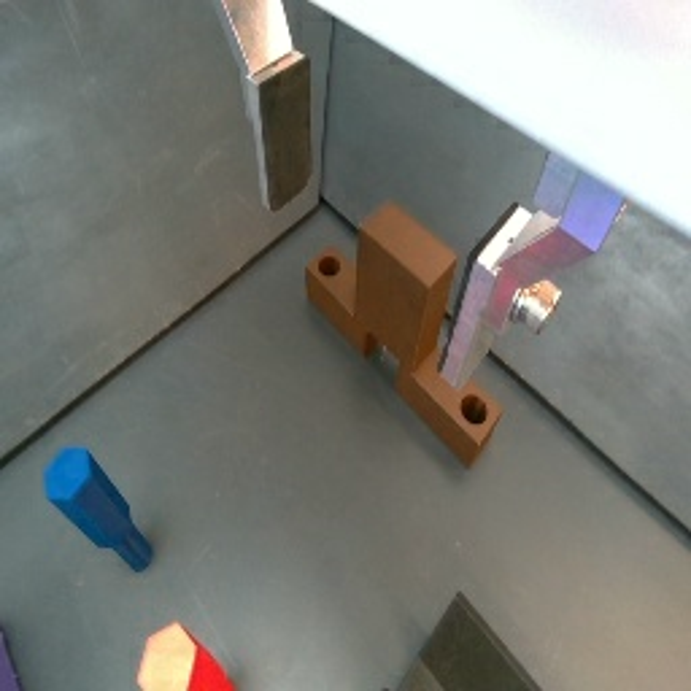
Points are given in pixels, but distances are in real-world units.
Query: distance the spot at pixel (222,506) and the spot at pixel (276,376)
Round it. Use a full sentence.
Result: From the spot at pixel (222,506) to the spot at pixel (276,376) it is 9 centimetres.
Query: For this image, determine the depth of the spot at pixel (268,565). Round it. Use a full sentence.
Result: The estimated depth of the spot at pixel (268,565) from the camera is 28 centimetres.
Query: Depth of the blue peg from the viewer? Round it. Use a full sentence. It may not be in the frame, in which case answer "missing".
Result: In camera coordinates, the blue peg has a depth of 21 centimetres.
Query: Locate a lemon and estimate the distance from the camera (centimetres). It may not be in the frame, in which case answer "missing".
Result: missing
